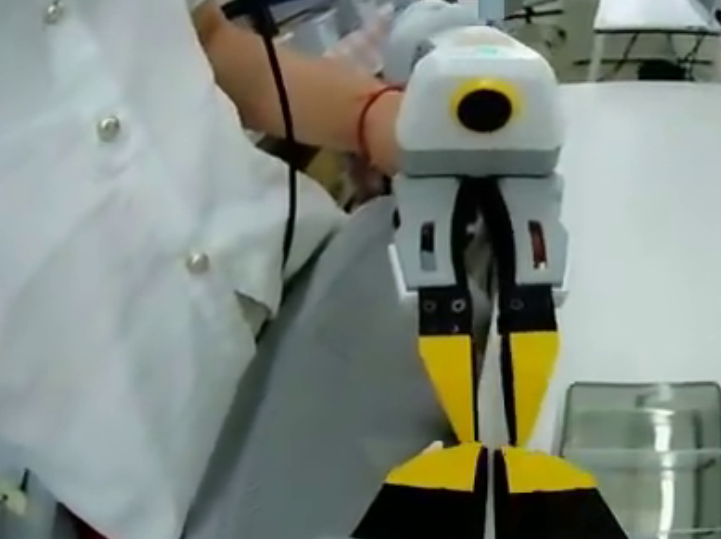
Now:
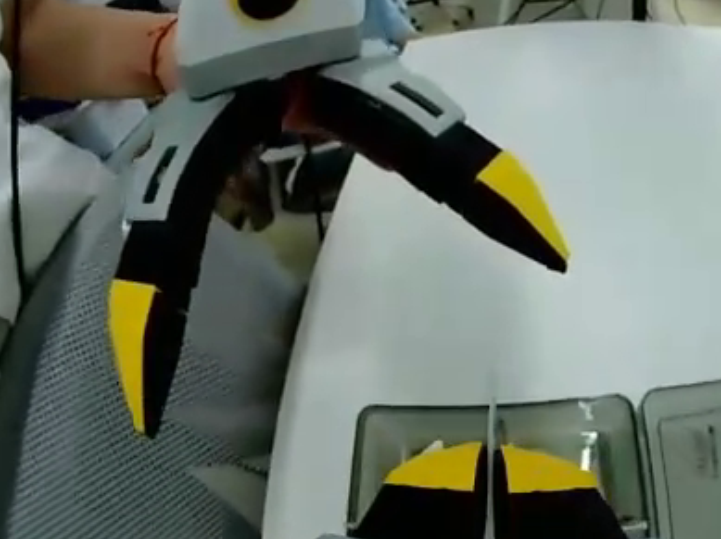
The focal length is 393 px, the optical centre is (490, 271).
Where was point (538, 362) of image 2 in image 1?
[661, 364]
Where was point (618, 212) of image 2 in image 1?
[714, 266]
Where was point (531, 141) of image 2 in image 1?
[653, 204]
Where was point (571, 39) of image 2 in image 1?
[678, 103]
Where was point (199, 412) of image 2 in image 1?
[416, 388]
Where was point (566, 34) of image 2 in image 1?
[673, 96]
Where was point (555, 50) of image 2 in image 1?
[665, 114]
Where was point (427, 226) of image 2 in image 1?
[583, 265]
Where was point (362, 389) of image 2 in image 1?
hidden
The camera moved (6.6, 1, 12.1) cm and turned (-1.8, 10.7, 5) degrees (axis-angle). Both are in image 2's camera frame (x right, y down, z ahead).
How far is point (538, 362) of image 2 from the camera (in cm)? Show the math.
Match in image 1: (661, 364)
Lens distortion: too large to triangulate
Depth by eye ≈ 21.1 cm
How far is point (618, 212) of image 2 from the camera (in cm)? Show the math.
Match in image 1: (714, 266)
Lens distortion: too large to triangulate
Depth by eye ≈ 27.3 cm
